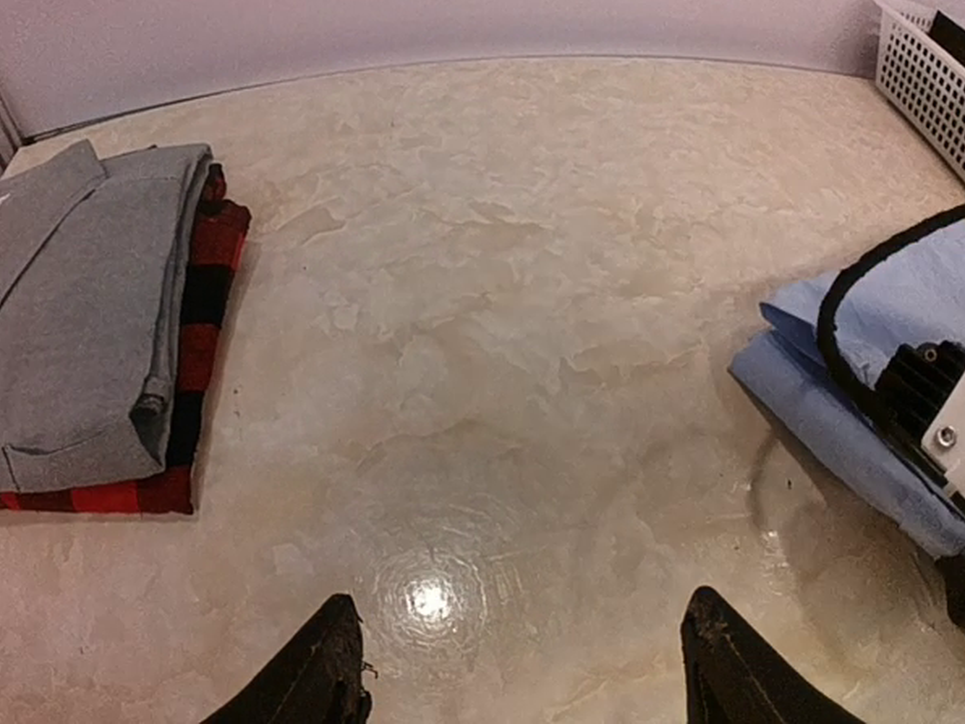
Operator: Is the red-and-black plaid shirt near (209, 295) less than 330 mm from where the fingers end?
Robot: Yes.
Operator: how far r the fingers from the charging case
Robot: I'd need a view that shows the charging case, and this one doesn't.
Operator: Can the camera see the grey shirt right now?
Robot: Yes.
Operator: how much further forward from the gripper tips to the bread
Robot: This photo doesn't show any bread.
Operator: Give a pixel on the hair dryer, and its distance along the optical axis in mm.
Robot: I can't see the hair dryer here.
